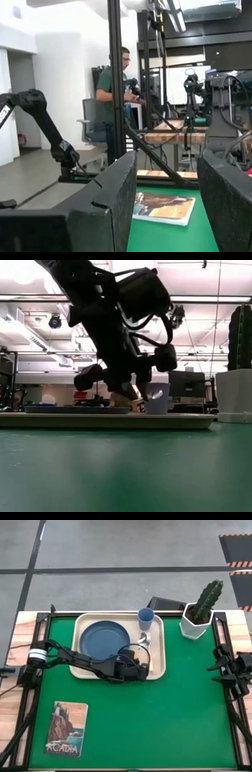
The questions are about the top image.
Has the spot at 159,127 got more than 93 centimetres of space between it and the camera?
Yes.

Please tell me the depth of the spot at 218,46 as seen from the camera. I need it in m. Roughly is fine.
4.39 metres.

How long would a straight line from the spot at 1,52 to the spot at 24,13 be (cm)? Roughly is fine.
102 centimetres.

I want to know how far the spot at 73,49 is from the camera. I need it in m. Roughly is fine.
4.57 metres.

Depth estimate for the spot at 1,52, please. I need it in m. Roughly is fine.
4.21 metres.

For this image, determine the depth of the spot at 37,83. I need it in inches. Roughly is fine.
190 inches.

